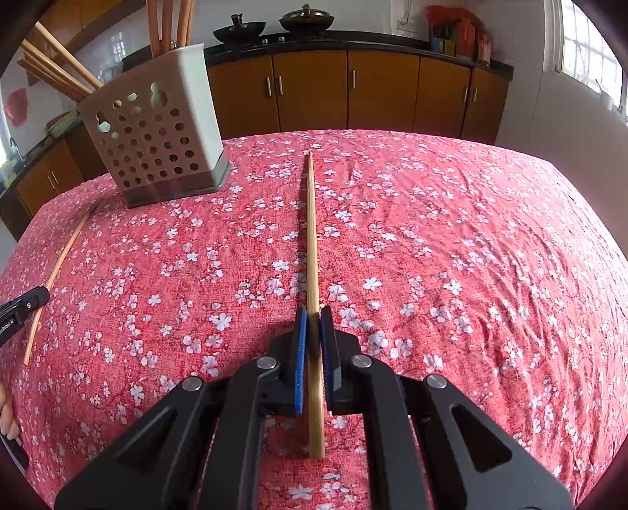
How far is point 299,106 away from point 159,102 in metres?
1.220

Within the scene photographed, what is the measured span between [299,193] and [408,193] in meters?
0.102

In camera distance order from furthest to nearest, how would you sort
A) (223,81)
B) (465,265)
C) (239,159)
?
1. (223,81)
2. (239,159)
3. (465,265)

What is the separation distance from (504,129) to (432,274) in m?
1.895

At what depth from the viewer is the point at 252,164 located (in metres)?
0.254

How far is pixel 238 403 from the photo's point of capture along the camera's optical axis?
55 millimetres

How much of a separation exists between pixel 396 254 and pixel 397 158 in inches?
5.98

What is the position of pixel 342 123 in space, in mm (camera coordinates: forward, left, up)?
(1249, -164, 761)

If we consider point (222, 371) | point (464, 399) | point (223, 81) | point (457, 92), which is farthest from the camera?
point (457, 92)

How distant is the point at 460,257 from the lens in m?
0.158

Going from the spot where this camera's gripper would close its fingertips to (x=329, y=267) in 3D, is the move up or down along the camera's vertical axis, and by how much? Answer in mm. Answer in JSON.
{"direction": "up", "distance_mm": 28}

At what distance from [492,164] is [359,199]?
24.7 cm

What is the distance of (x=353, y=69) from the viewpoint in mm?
996

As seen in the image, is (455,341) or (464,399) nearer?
(464,399)

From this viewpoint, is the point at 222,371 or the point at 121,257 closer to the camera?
the point at 222,371

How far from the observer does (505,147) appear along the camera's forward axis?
121.4 cm

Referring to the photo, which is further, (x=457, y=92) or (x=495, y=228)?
(x=457, y=92)

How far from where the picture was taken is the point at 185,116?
0.519 feet

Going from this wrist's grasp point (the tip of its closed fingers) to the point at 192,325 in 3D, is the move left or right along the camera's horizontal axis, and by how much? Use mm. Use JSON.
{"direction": "left", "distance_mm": 76}

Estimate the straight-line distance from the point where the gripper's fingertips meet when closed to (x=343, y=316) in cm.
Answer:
1.7

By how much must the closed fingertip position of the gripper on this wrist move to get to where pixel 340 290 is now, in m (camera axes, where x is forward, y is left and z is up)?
(0.016, -0.015, 0.015)

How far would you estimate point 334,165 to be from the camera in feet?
0.802

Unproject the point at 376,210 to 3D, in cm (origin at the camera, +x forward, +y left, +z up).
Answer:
(19.5, -5.2, 3.7)

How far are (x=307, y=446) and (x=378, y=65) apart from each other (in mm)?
1463

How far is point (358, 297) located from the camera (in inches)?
5.59

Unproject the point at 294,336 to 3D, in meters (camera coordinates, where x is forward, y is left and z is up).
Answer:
(0.094, 0.008, -0.033)

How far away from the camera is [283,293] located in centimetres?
14.6
